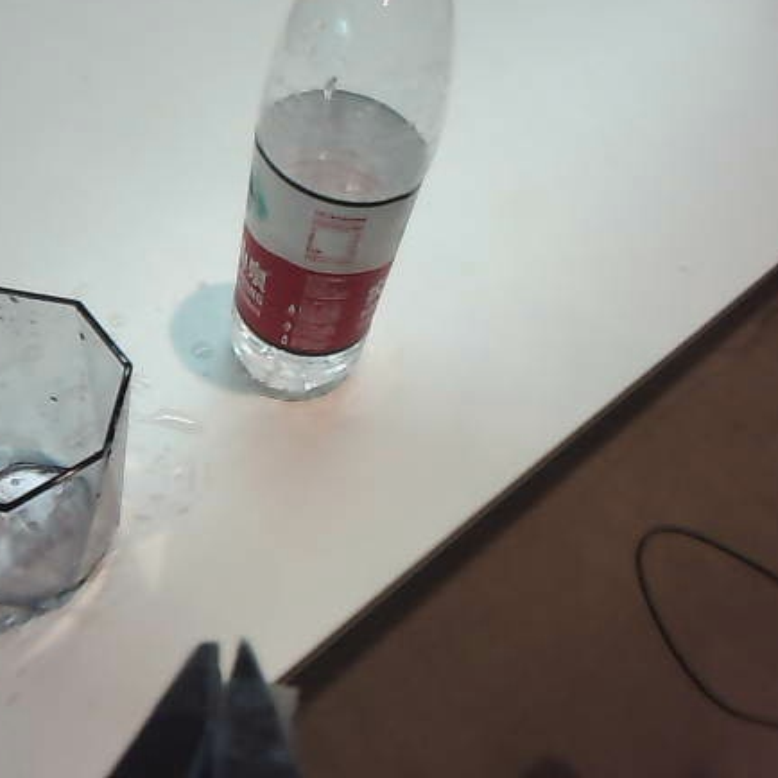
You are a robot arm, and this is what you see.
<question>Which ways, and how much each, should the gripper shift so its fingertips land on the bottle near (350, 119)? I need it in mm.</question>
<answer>23 to the right, 16 up, 208 forward</answer>
